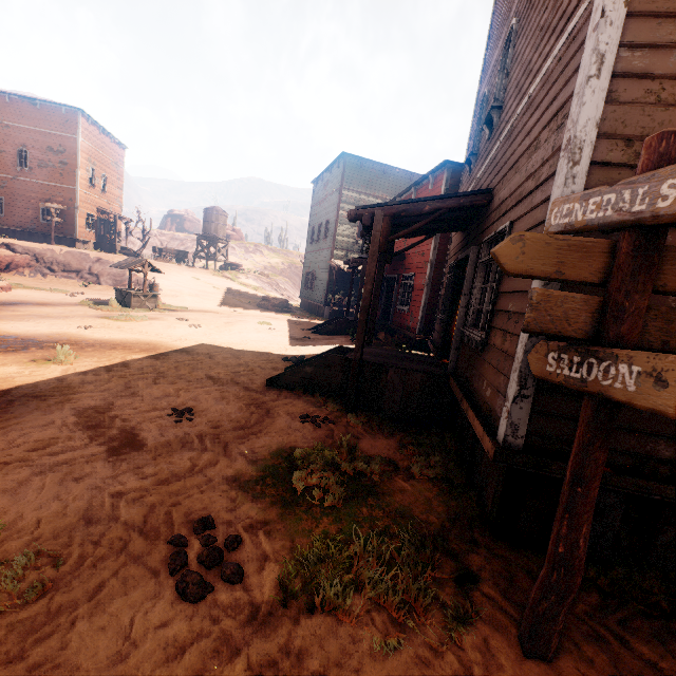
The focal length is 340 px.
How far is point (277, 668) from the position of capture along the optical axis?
6.52ft

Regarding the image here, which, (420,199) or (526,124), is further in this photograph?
(420,199)

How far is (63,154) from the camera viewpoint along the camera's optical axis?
27.7 metres

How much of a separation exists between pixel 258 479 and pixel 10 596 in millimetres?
2054

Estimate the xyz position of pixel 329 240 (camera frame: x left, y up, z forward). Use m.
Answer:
(0.65, 7.02, 24.30)

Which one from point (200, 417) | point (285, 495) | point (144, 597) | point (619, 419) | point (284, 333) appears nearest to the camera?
point (144, 597)

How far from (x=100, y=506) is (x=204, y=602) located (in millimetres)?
1522

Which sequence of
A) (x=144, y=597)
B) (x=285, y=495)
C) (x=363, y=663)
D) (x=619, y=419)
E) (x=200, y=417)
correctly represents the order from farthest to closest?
(x=200, y=417) → (x=285, y=495) → (x=619, y=419) → (x=144, y=597) → (x=363, y=663)

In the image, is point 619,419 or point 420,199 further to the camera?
point 420,199

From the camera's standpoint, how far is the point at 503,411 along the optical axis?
3246 mm

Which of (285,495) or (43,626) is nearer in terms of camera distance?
(43,626)

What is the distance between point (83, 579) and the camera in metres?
2.43

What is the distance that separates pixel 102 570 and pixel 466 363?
491cm

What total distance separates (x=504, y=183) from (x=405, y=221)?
2288 mm

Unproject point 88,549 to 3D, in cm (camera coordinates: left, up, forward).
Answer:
(197, -167, 267)

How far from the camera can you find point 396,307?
15.4 metres

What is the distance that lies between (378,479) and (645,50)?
4595mm

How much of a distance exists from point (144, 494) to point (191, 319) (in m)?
12.2

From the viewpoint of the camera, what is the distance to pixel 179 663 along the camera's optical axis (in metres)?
1.95

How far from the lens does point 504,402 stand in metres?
3.25

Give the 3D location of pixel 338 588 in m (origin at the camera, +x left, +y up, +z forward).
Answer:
(0.00, -1.77, 2.38)

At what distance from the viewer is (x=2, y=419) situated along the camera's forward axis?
14.3 ft

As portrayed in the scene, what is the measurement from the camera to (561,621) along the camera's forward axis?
7.10 ft
